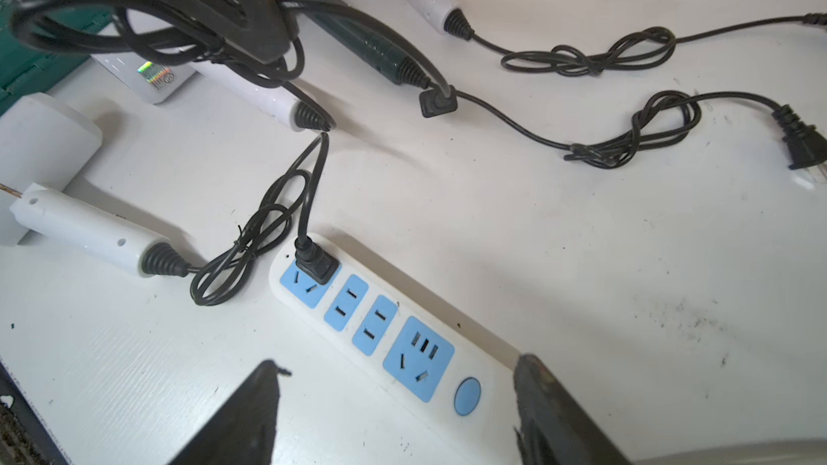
How much does the power strip measure along its longest side?
Options: 7 inches | 5 inches | 4 inches
Answer: 7 inches
How much distance lies between the table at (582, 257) and the power strip at (365, 326), point to point (inches)? Round it.
Answer: 7 inches.
How far back from the lens is the power strip?
Options: 4 inches | 9 inches | 2 inches
Answer: 9 inches
